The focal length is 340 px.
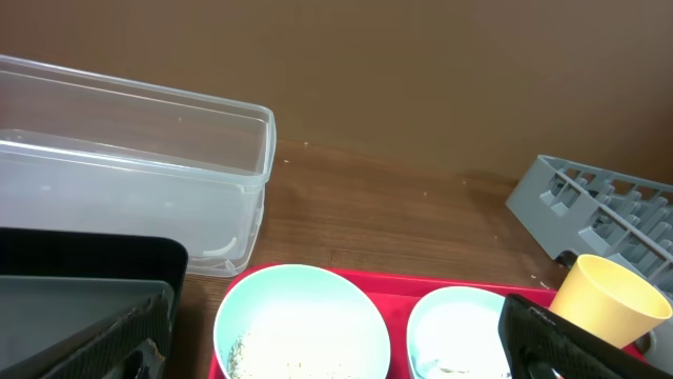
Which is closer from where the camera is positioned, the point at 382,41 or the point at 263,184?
the point at 263,184

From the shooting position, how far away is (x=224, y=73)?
0.55 meters

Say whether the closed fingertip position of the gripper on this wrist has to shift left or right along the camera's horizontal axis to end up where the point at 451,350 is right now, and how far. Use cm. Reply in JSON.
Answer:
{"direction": "right", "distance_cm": 10.2}

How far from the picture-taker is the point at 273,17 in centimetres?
51.5

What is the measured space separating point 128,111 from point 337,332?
34.6cm

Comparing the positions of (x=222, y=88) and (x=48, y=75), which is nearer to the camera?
(x=48, y=75)

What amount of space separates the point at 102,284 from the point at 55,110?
25.8 cm

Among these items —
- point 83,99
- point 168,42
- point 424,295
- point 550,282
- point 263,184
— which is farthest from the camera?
point 168,42

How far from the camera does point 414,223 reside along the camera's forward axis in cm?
48.0

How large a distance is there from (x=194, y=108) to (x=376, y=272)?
28.2 centimetres

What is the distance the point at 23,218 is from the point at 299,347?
0.796 feet

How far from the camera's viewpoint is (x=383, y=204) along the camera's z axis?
50.2cm

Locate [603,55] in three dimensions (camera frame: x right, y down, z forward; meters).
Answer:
(0.462, -0.235, 0.585)

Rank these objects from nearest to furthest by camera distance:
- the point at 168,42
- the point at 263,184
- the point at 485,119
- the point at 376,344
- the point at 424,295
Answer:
the point at 376,344 < the point at 263,184 < the point at 424,295 < the point at 168,42 < the point at 485,119

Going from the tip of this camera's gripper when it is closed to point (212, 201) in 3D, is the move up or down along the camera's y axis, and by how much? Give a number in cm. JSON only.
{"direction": "up", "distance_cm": 2.5}

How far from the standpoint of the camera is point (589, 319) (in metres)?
0.31

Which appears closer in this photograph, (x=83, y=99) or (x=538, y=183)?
(x=83, y=99)

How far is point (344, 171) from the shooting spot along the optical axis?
0.56 metres

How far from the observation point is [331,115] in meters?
0.60

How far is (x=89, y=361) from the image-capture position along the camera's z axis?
0.214 ft

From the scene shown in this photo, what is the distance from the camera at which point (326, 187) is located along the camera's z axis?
502mm

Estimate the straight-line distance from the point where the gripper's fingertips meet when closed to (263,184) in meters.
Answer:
0.19

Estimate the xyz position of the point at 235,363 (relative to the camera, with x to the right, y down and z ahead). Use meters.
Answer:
(-0.070, 0.119, 0.235)

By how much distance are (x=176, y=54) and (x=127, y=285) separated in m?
0.40

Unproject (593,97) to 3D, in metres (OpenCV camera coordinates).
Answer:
(0.475, -0.173, 0.623)

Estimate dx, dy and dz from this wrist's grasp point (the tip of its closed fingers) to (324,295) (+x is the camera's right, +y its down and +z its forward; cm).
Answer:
(-0.9, 5.3, 18.9)
